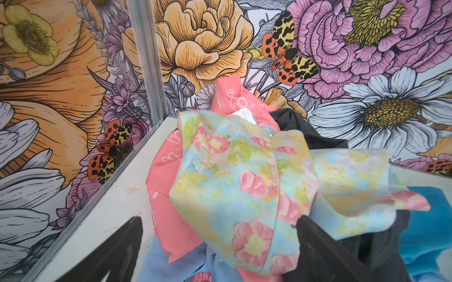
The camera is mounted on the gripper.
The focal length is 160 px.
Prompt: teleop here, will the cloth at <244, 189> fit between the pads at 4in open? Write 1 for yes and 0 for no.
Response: 0

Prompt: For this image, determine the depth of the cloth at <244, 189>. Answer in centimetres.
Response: ~17.8cm

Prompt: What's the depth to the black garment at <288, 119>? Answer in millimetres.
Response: ~406mm

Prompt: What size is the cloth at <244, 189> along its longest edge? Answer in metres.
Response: ~0.213m

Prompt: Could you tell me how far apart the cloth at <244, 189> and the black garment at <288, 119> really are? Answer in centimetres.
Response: ~28.8cm

